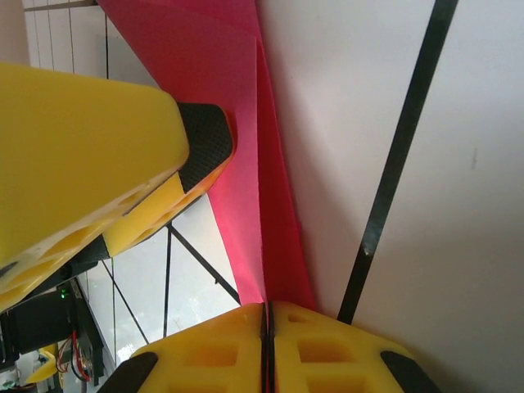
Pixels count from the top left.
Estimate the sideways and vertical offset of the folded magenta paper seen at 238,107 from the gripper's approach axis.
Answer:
left: 0.009 meters, then up: 0.054 meters
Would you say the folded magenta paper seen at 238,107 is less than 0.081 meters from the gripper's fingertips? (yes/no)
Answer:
yes
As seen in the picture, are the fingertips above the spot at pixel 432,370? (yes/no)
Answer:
yes
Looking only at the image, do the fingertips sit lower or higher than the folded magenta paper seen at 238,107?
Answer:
lower
